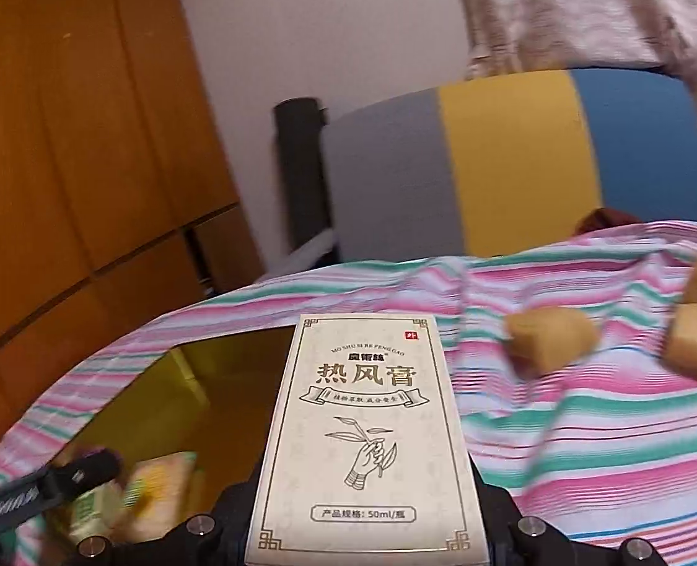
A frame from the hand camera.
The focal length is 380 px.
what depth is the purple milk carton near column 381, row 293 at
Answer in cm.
I can't find the purple milk carton in this picture.
In this image, is the surface at column 197, row 116 over 100 cm away from the camera? Write 1 for yes and 0 for no.
1
whats closer to the camera the cream carton near column 367, row 451 or the surface at column 287, row 150
the cream carton near column 367, row 451
Can you tell me which is farther away, the surface at column 575, row 127 or the surface at column 286, row 506?
the surface at column 575, row 127
